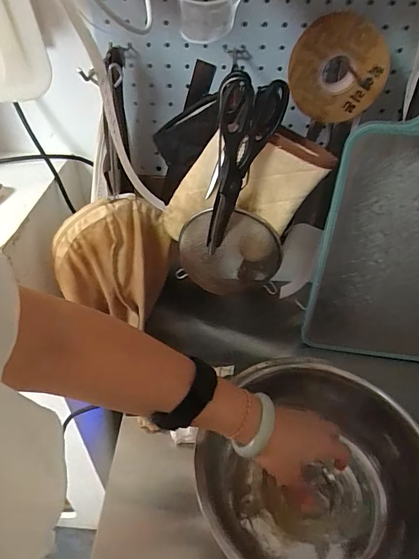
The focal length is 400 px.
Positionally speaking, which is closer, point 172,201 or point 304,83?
point 304,83

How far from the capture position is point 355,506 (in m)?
0.455

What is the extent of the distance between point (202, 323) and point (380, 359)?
1.368 ft

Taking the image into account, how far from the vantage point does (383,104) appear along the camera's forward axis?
0.557 m

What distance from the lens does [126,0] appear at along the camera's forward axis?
510 mm

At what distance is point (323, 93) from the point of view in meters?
0.478

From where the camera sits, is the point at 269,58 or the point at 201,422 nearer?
the point at 201,422

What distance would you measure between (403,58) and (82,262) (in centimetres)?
50.2

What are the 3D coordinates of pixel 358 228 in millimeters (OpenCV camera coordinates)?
(184, -63, 492)

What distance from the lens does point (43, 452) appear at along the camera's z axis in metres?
0.224

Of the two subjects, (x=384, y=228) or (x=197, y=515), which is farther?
(x=197, y=515)

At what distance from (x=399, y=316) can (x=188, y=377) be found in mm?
377

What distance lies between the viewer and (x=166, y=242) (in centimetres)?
59.5

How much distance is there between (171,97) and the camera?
590 mm

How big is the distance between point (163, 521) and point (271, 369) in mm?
305

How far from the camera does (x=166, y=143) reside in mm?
532

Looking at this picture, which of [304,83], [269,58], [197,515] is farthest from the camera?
[197,515]

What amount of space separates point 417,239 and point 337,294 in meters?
0.128

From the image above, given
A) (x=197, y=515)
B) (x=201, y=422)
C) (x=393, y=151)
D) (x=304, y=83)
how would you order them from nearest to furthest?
(x=201, y=422)
(x=393, y=151)
(x=304, y=83)
(x=197, y=515)

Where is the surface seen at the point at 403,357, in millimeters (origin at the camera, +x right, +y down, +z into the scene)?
(310, 125, 633)

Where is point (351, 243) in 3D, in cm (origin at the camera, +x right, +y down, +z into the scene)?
(18.1, -4.6, 50.8)

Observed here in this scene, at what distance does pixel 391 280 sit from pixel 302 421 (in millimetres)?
229

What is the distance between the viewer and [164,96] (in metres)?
0.591
